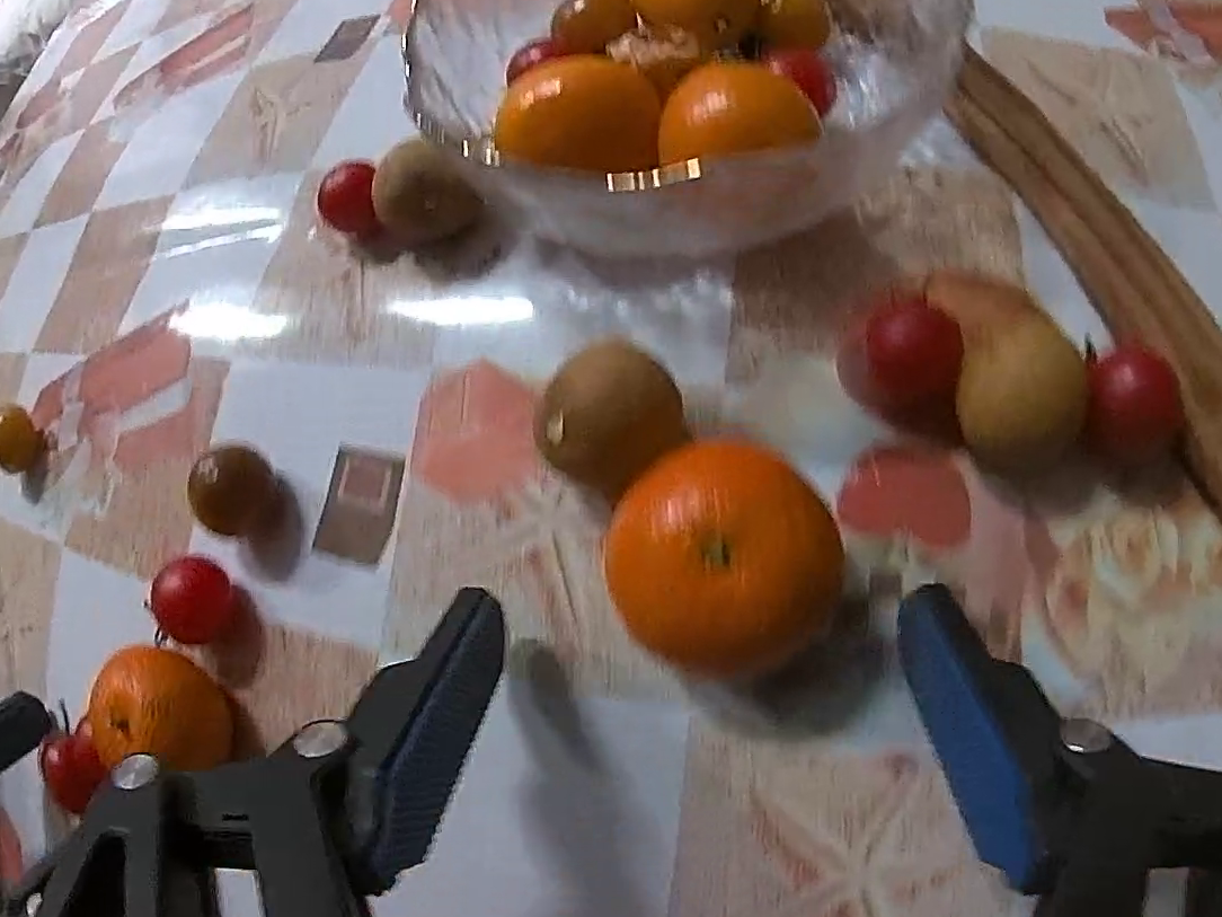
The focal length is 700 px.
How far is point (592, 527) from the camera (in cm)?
13.4
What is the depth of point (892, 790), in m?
0.11
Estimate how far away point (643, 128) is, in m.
0.13
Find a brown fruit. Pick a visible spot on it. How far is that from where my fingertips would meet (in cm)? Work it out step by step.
Where the fingertips would meet: at (706, 613), depth ≈ 12.9 cm
Brown fruit: at (613, 412), depth ≈ 11.8 cm
Ahead = object depth - fingertip depth = 11.8 - 12.9 = -1.1 cm
Right of the fingertips ≈ -1.6 cm
Down from the fingertips ≈ -3.8 cm
Straight-line distance = √(ahead² + right² + down²) = √((-1.1)² + (-1.6)² + (-3.8)²) = 4.3 cm
